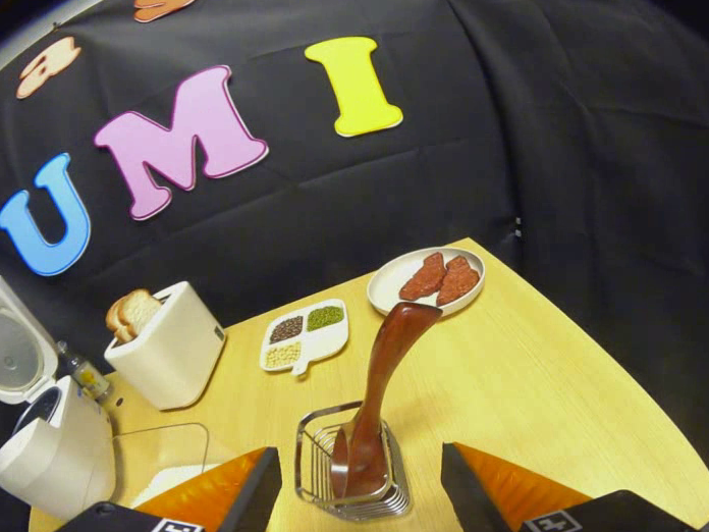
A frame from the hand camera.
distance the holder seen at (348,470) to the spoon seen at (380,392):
6.8 cm.
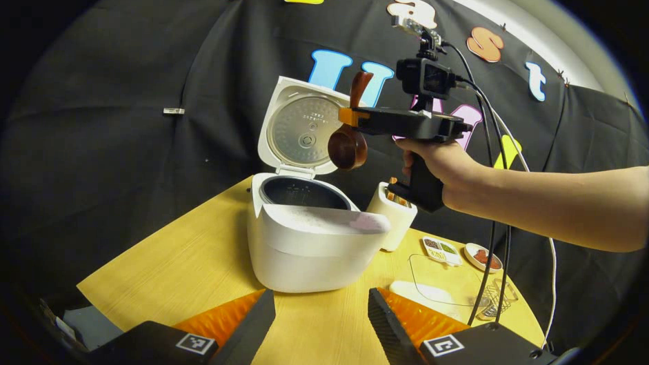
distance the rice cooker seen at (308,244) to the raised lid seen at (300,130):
31.6 cm.
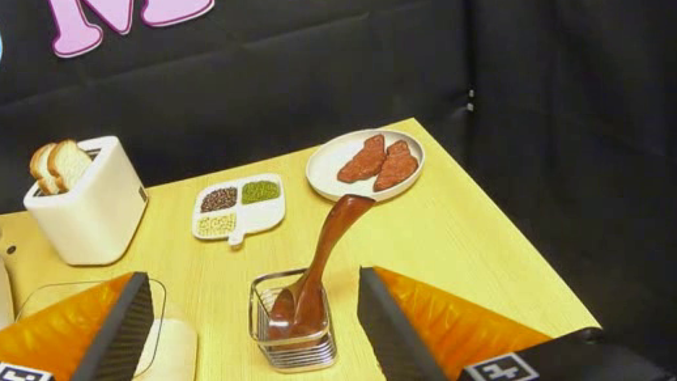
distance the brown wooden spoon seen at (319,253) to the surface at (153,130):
60.1 cm.
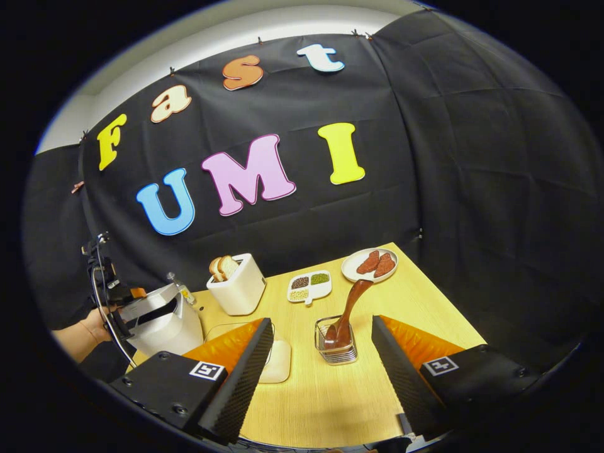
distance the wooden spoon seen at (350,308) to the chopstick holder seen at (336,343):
8.3 cm.
